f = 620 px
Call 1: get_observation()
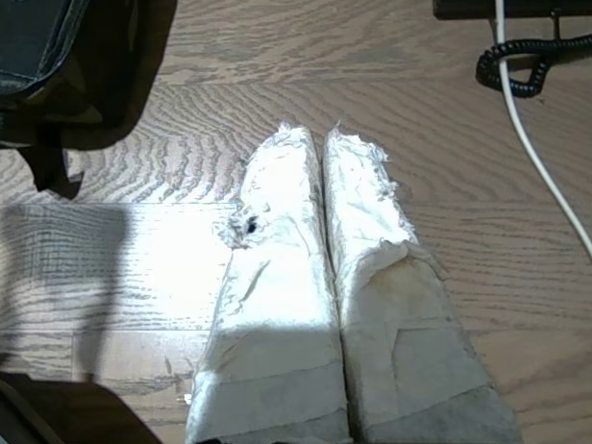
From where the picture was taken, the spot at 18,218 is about 25.4 inches away.
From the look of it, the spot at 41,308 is 24.9 inches from the camera.
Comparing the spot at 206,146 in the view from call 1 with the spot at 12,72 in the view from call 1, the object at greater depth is the spot at 206,146 in the view from call 1.
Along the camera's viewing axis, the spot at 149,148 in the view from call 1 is 25.9 inches out.
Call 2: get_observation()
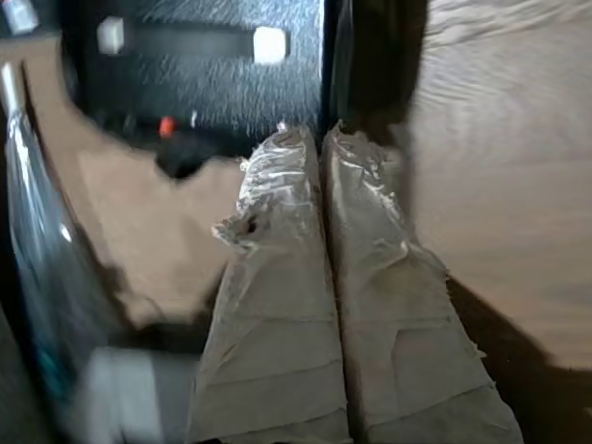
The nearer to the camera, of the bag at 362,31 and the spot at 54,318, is the bag at 362,31.
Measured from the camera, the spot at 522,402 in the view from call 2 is 28.5 inches away.
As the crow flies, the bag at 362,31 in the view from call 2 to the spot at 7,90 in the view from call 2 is 23.0 inches.
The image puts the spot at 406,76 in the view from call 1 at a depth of 26.3 inches.
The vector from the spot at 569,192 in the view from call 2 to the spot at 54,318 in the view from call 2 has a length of 28.6 inches.
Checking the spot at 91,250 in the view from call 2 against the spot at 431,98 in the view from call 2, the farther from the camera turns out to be the spot at 91,250 in the view from call 2.
